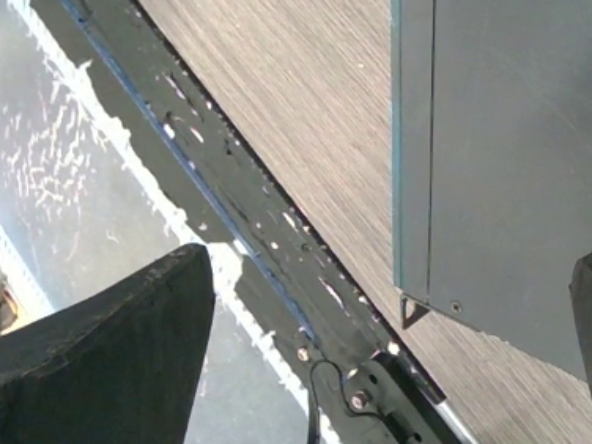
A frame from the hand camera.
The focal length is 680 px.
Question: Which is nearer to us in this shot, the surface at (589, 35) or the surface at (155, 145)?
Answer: surface at (589, 35)

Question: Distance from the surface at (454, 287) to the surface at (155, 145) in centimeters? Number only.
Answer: 29.1

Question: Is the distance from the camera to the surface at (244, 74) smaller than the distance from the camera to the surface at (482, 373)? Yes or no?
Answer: no

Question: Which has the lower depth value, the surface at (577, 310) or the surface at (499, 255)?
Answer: surface at (577, 310)

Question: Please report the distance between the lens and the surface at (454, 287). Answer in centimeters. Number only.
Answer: 26.4

